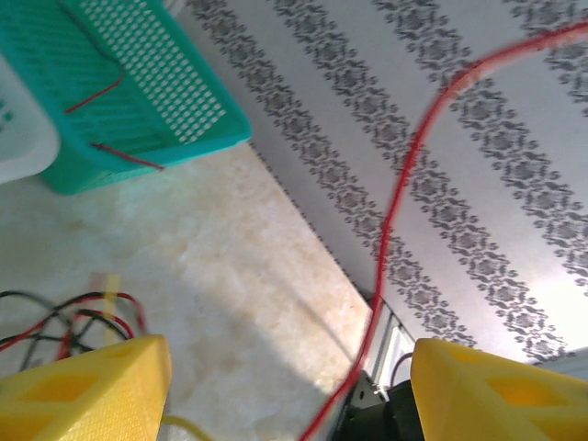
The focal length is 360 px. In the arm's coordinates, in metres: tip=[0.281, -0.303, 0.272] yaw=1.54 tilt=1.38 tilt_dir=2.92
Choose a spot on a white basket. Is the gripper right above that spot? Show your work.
White basket: at (29, 137)
Going straight down, the gripper lands: below the image
Offset right in the image: about -0.108 m
Offset up in the image: about 0.178 m
Image right, in the arm's axes = (cos(yaw), sin(yaw)) = (cos(1.54), sin(1.54)) = (0.031, 1.000)
Image up, in the arm's axes = (-sin(yaw), cos(yaw)) = (-1.000, 0.031)
Move = offset right * image right + offset up * image up = -0.108 * (0.031, 1.000) + 0.178 * (-1.000, 0.031) = (-0.181, -0.102) m
New position = tip + move = (0.281, -0.303) + (-0.181, -0.102) = (0.100, -0.405) m
Length of the move = sqrt((-0.181)^2 + (-0.102)^2) = 0.208 m
Lined up (within 0.02 m)? 0.208 >= 0.02, so no
